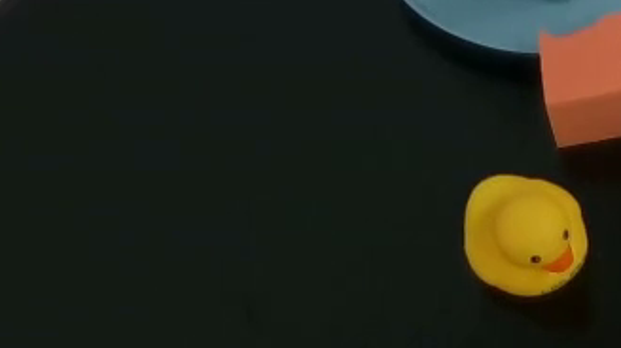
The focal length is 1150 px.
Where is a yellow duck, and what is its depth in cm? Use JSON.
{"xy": [523, 227], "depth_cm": 45.4}
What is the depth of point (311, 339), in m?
0.498
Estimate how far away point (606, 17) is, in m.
0.491
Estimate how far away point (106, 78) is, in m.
0.603
